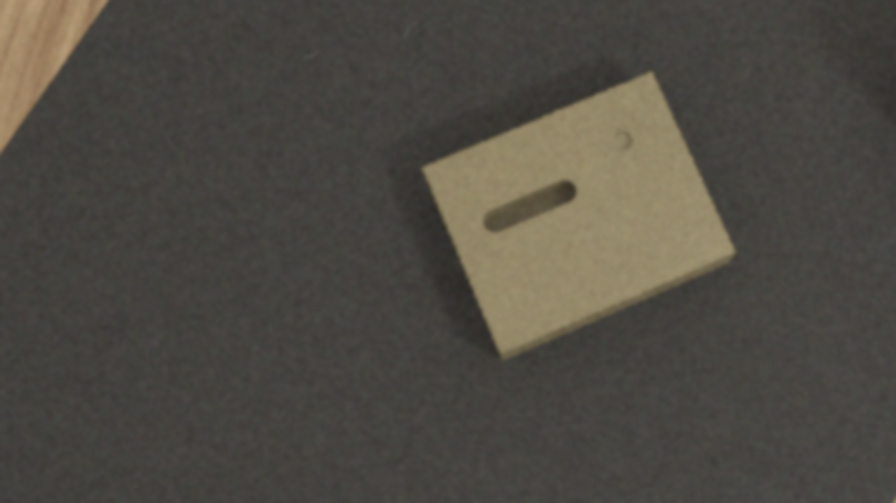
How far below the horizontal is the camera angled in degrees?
80

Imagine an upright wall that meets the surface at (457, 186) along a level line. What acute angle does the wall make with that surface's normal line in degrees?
0

